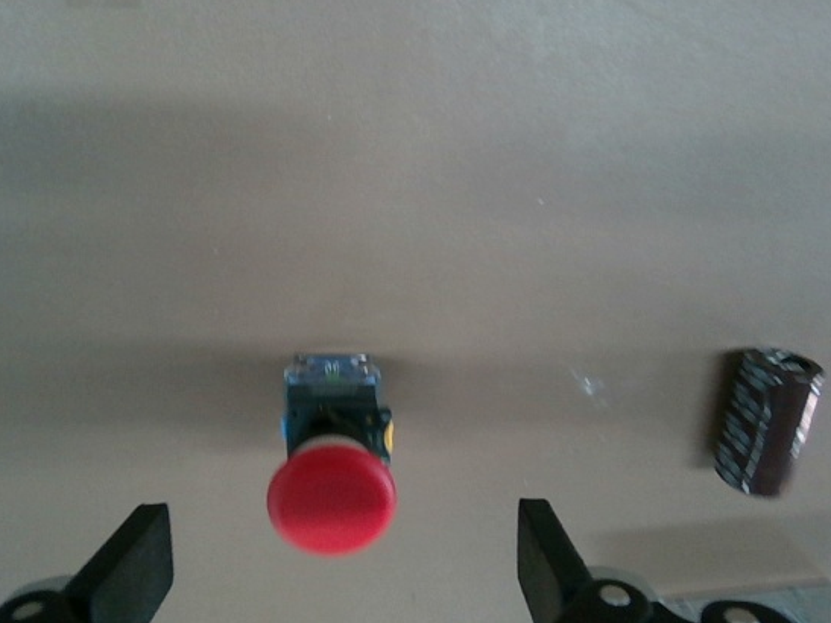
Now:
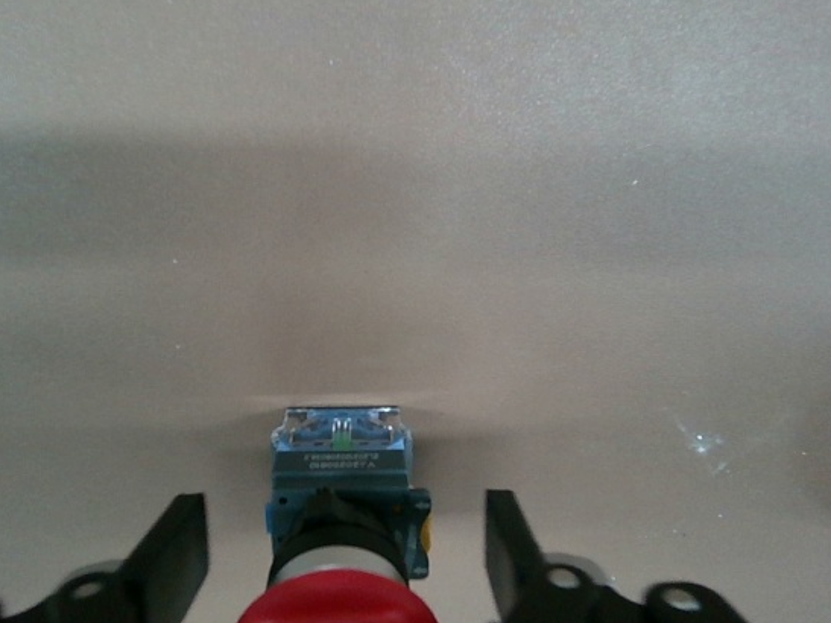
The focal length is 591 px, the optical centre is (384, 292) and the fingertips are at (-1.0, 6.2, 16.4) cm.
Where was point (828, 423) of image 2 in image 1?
[679, 372]
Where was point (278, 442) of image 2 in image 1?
[289, 378]
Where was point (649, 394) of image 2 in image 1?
[551, 349]
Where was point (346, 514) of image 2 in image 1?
[338, 420]
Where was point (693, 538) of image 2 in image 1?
[582, 454]
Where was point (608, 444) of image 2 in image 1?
[520, 385]
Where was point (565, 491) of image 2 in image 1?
[488, 419]
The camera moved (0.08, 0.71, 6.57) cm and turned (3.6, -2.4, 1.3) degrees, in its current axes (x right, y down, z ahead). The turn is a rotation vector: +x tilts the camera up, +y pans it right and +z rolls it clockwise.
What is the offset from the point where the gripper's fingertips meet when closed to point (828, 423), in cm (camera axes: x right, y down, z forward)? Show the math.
Match in image 1: (679, 372)
Lens distortion: small
Without the rotation = (679, 372) rotated by (-3.6, 2.4, -1.3) degrees = (716, 405)
Shift in x = 716 - 828 = -112 px
Pixels from centre = 716 - 384 = 332 px
Depth = (focal length × move right - pixels from centre × move ahead) / shift = (591 × 0.08 - 332 × 6.57) / (-112) = (47.28 - 2181.24) / (-112) = -2133.96 / (-112) = 19.1 cm
Right of the camera ≈ 14.6 cm
Down from the camera ≈ 4.3 cm
From the fingertips = (right, down, depth) - fingertips = (14.6, 4.3, 19.1) - (-1.0, 6.2, 16.4) = (15.6, -1.9, 2.7) cm
Between the fingers? no
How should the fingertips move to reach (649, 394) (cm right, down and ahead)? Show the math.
Match in image 1: (551, 349)
Lens distortion: small
Without the rotation = (551, 349) rotated by (-3.6, 2.4, -1.3) degrees = (581, 384)
Shift in x = 581 - 649 = -68 px
Pixels from centre = 581 - 384 = 197 px
Depth = (focal length × move right - pixels from centre × move ahead) / shift = (591 × 0.08 - 197 × 6.57) / (-68) = (47.28 - 1294.29) / (-68) = -1247.01 / (-68) = 18.3 cm
Right of the camera = (x - centre x) × depth / focal length = (649 - 384) × 18.3 / 591 = 8.2 cm
Down from the camera = (y - centre y) × depth / focal length = (394 - 292) × 18.3 / 591 = 3.2 cm
From the fingertips = (right, down, depth) - fingertips = (8.2, 3.2, 18.3) - (-1.0, 6.2, 16.4) = (9.2, -3.0, 1.9) cm
Between the fingers? no
